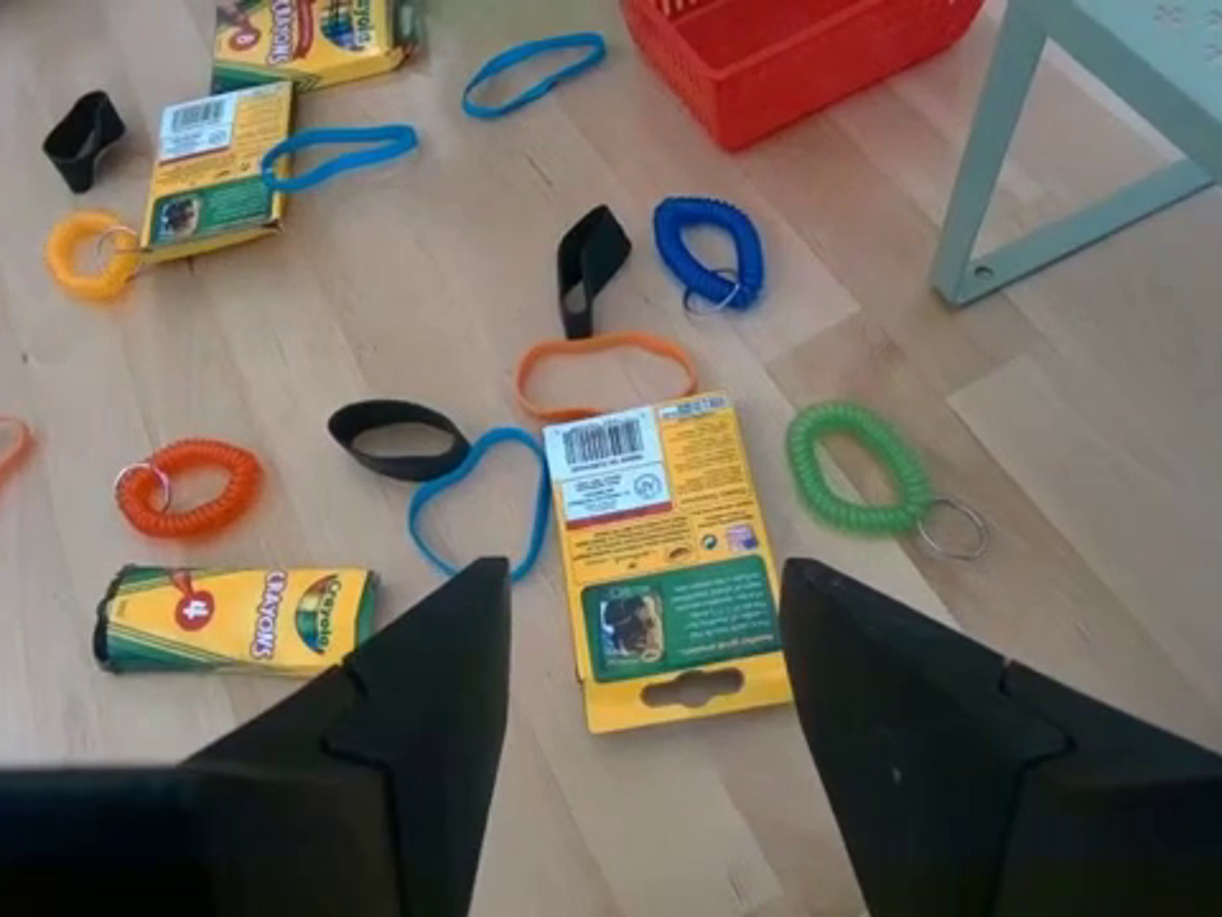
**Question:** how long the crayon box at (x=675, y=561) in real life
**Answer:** Approx. 11.1 centimeters.

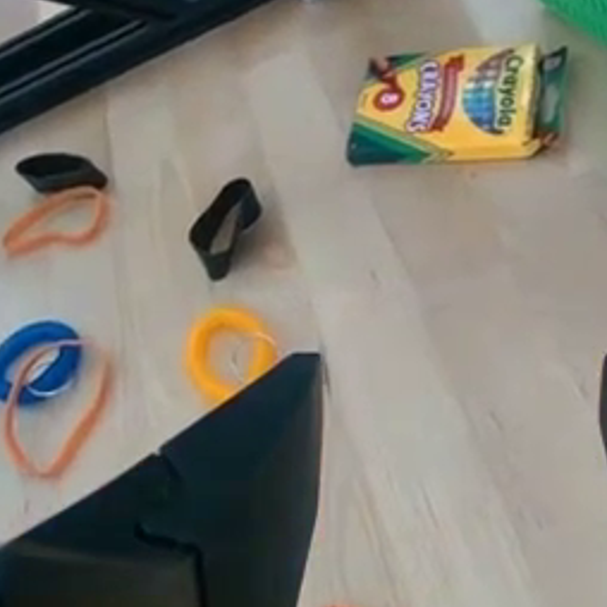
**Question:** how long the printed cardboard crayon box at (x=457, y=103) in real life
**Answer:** Approx. 11.1 centimeters.

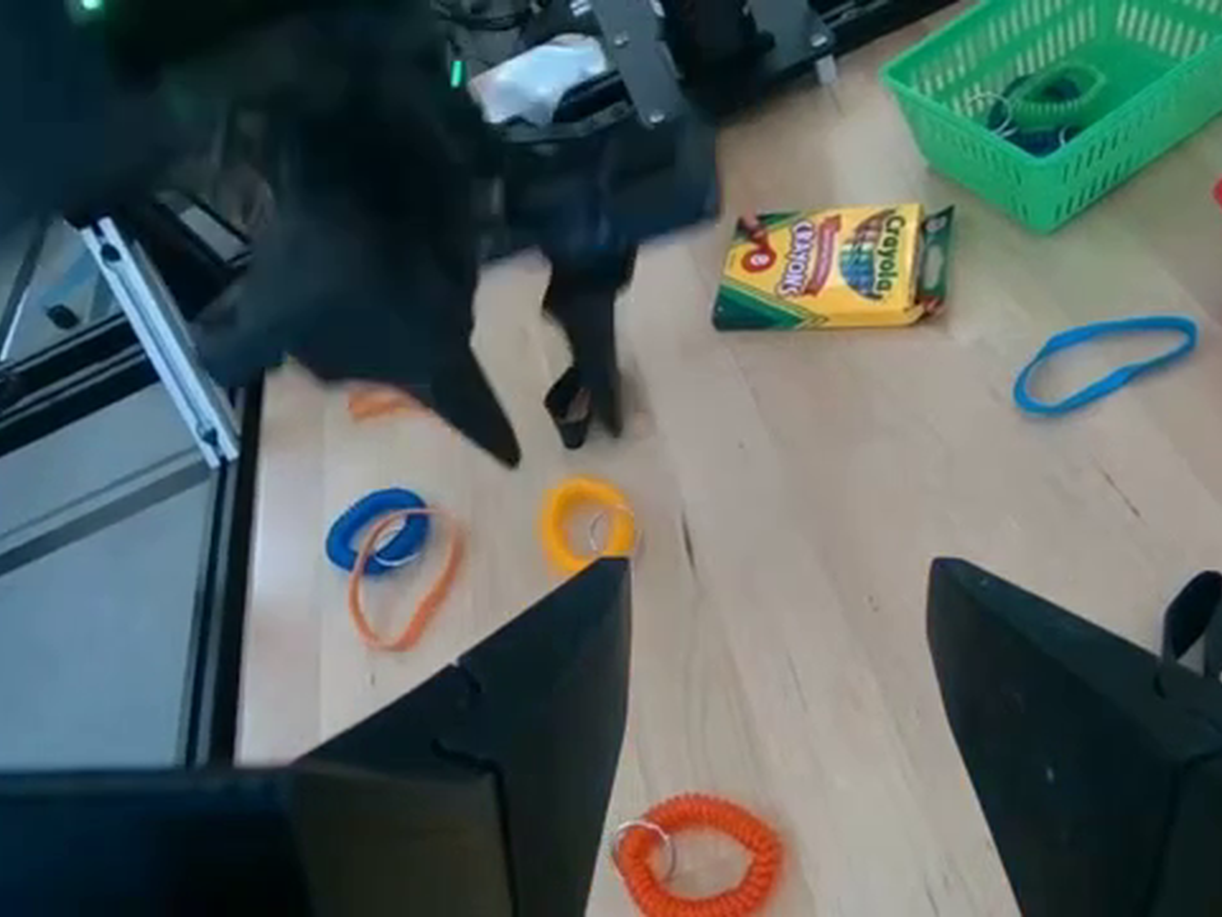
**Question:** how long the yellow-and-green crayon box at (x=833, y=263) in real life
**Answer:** Approx. 11.0 centimeters.

